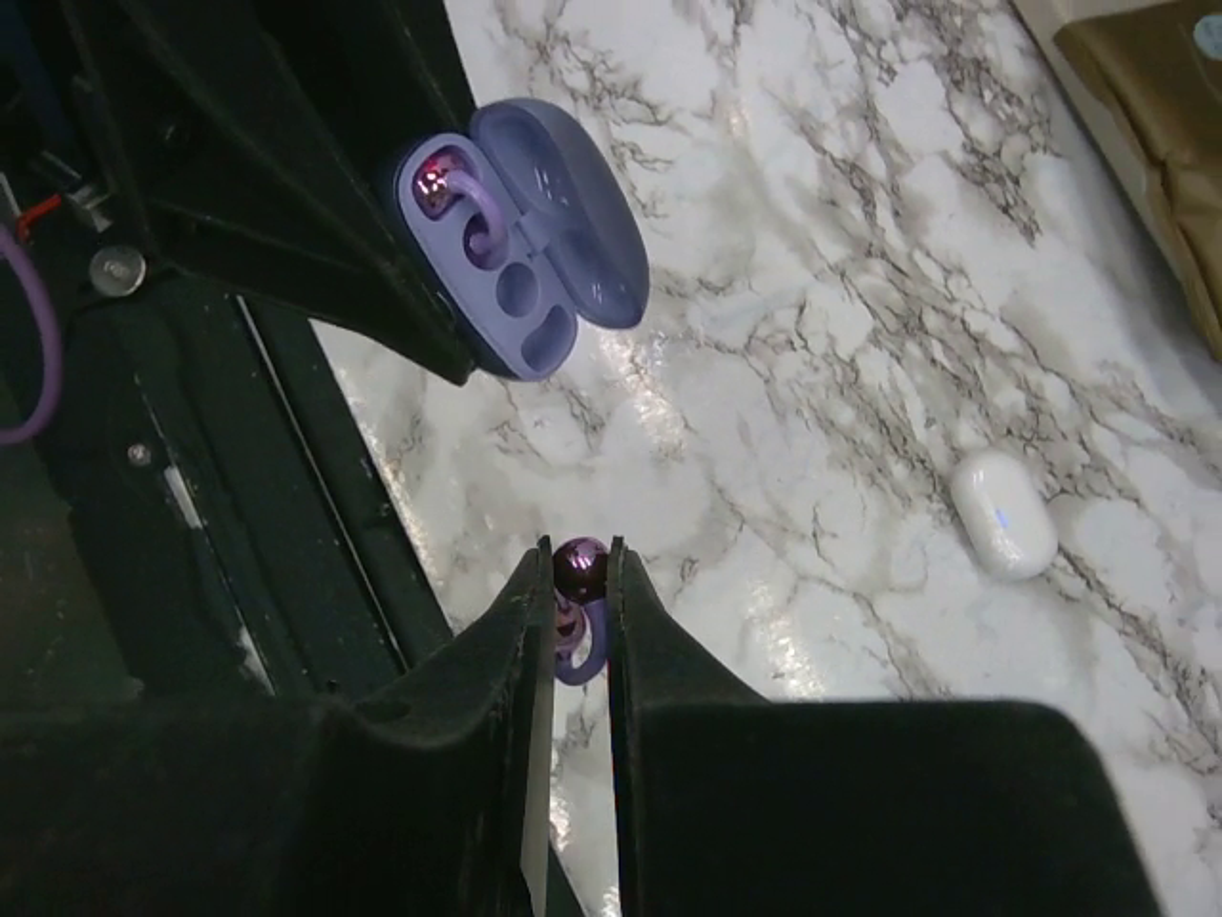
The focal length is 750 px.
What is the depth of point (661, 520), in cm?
39.3
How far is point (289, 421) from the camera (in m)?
0.401
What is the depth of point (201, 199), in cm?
16.2
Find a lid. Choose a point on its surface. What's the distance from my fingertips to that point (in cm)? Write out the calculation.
Where the fingertips would meet: pixel (585, 562), depth ≈ 14.9 cm
Lid: pixel (545, 157), depth ≈ 16.8 cm
Forward = object depth - fingertip depth = 16.8 - 14.9 = 1.9 cm
Right of the fingertips ≈ -1.0 cm
Down from the fingertips ≈ -8.8 cm
Total distance = sqrt(forward^2 + right^2 + down^2) = sqrt(1.9^2 + (-1.0)^2 + (-8.8)^2) = 9.1 cm
